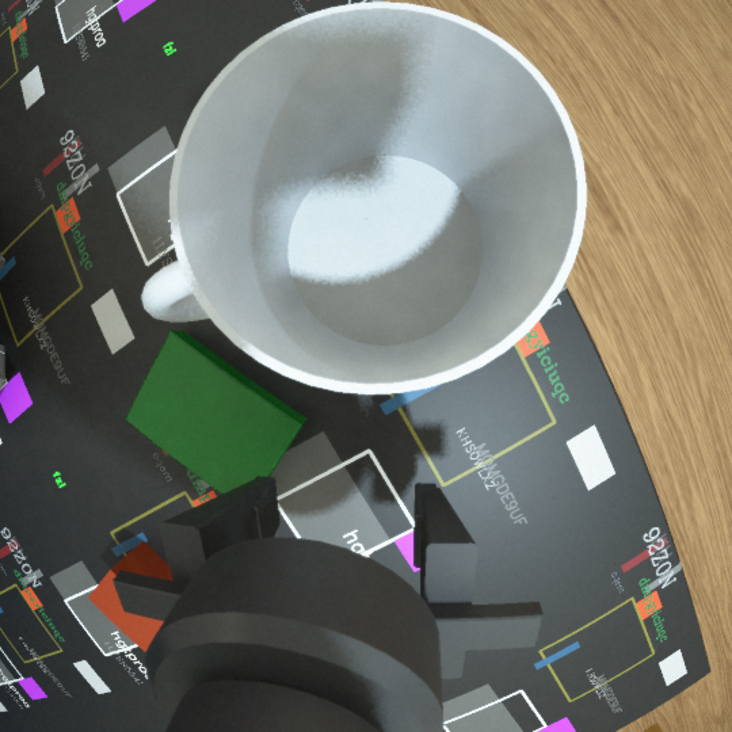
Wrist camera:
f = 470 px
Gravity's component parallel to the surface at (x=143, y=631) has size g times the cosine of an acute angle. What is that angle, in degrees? 90
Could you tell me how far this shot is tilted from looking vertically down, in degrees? 6
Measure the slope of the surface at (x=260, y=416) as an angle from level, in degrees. 0
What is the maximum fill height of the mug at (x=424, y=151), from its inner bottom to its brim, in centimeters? 9.7
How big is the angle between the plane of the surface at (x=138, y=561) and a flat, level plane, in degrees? 90
